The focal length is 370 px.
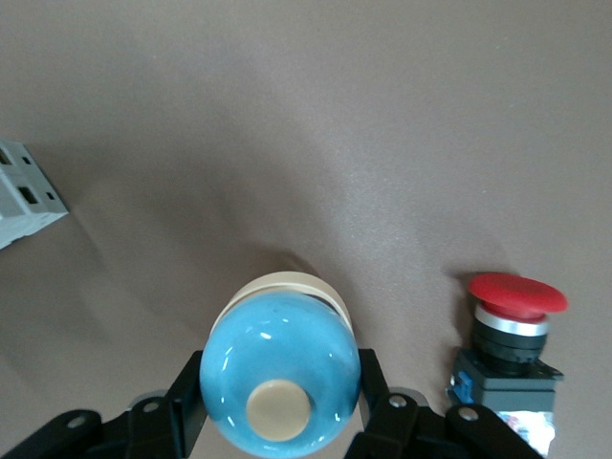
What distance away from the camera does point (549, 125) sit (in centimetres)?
17.2

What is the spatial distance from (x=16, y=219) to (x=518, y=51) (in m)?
0.220

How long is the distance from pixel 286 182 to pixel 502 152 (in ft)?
0.336

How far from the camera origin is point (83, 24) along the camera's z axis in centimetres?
15.6

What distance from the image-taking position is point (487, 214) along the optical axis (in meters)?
0.176

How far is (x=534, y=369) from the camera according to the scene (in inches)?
6.42

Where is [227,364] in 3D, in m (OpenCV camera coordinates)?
(-0.026, 0.044, 0.120)

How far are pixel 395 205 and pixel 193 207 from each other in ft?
0.304

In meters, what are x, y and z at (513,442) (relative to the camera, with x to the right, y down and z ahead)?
(0.052, 0.053, 0.093)

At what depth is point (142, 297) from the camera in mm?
171

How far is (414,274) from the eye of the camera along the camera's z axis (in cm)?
17.7

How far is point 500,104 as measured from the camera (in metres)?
0.170

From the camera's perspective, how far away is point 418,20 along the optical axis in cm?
16.3

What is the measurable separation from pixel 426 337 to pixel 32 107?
20.8 centimetres

